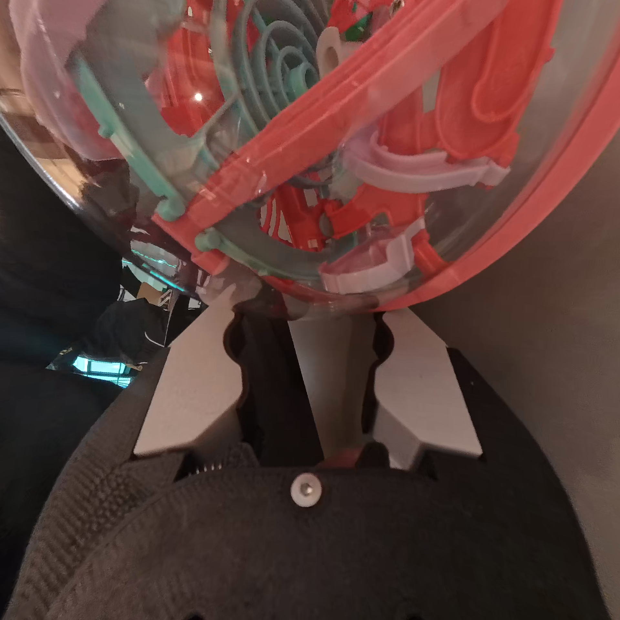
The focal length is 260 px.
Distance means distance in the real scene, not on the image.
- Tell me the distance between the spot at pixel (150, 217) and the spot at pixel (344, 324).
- 0.133 m
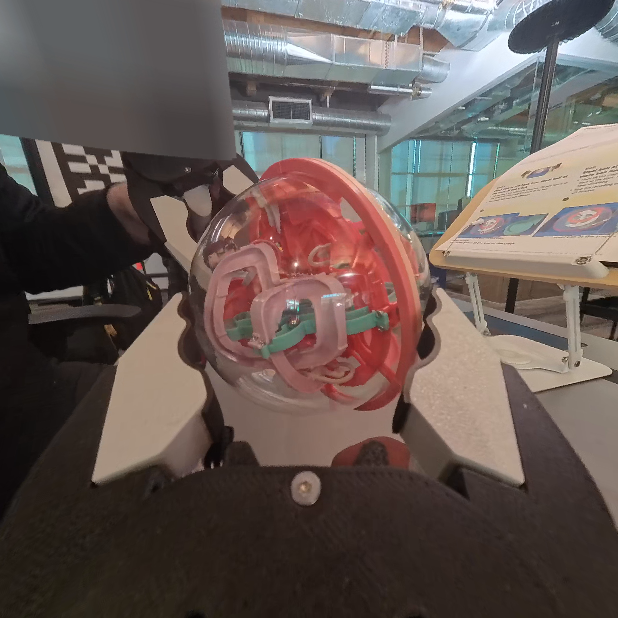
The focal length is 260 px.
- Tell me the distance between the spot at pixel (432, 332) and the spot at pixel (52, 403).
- 0.400 m
